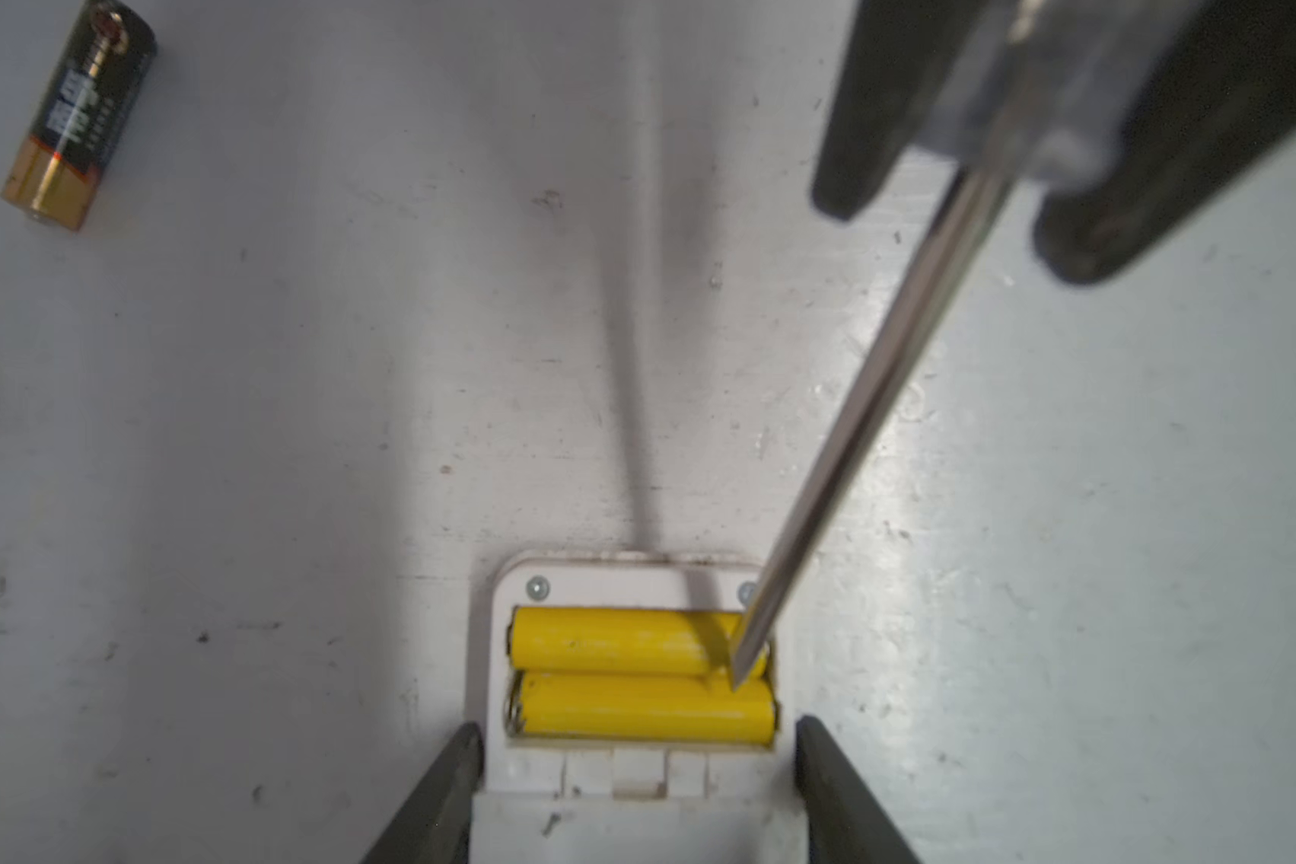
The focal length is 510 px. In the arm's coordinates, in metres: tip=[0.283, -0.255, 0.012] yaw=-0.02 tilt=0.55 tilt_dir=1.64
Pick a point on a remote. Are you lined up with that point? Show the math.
Remote: pixel (632, 808)
Where the gripper would land: (611, 749)
Gap right in the image ≈ 0.004 m
Gap up in the image ≈ -0.003 m
Image right, in the arm's axes = (cos(yaw), sin(yaw)) = (cos(-0.02), sin(-0.02)) = (1.000, -0.020)
Image up, in the arm's axes = (-sin(yaw), cos(yaw)) = (0.020, 1.000)
Move = gap right * image right + gap up * image up = 0.004 * (1.000, -0.020) + (-0.003) * (0.020, 1.000) = (0.004, -0.003) m
New position = tip + move = (0.283, -0.255) + (0.004, -0.003) = (0.287, -0.258) m
Length of the move = sqrt(0.004^2 + (-0.003)^2) = 0.005 m
Lined up (within 0.02 m)? 0.005 < 0.02, so yes
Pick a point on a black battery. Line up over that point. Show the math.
Black battery: pixel (81, 109)
Where the gripper would land: (611, 749)
Gap right in the image ≈ -0.104 m
Gap up in the image ≈ 0.115 m
Image right, in the arm's axes = (cos(yaw), sin(yaw)) = (cos(-0.02), sin(-0.02)) = (1.000, -0.020)
Image up, in the arm's axes = (-sin(yaw), cos(yaw)) = (0.020, 1.000)
Move = gap right * image right + gap up * image up = -0.104 * (1.000, -0.020) + 0.115 * (0.020, 1.000) = (-0.102, 0.117) m
New position = tip + move = (0.283, -0.255) + (-0.102, 0.117) = (0.181, -0.138) m
Length of the move = sqrt((-0.102)^2 + 0.117^2) = 0.155 m
Lined up to begin with (within 0.02 m)? 0.155 >= 0.02, so no
